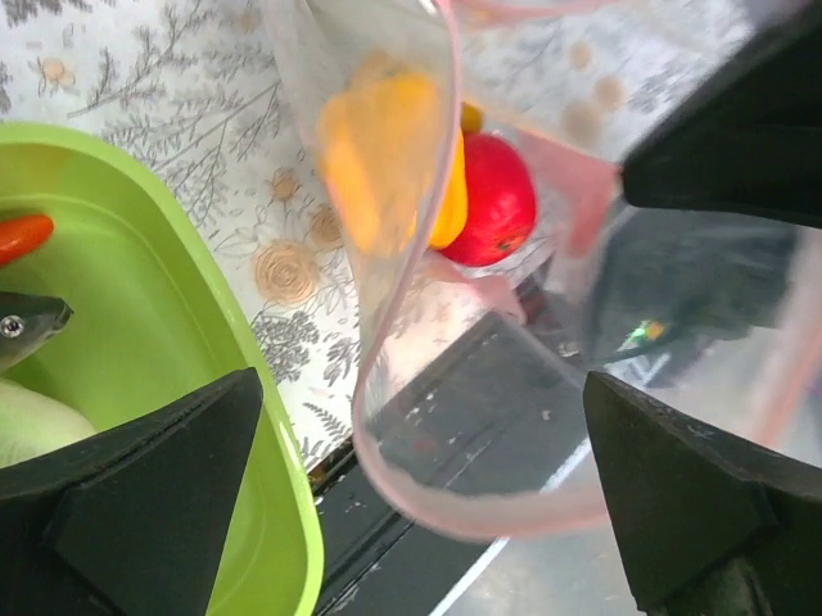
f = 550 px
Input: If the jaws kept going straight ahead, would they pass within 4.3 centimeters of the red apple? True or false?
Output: false
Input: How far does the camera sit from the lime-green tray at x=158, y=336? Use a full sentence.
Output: Along the camera's viewing axis, the lime-green tray is 31 centimeters out.
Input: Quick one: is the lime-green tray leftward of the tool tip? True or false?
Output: true
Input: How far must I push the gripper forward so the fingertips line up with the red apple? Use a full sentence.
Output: The approach depth from the fingertips to the red apple is about 16 centimeters.
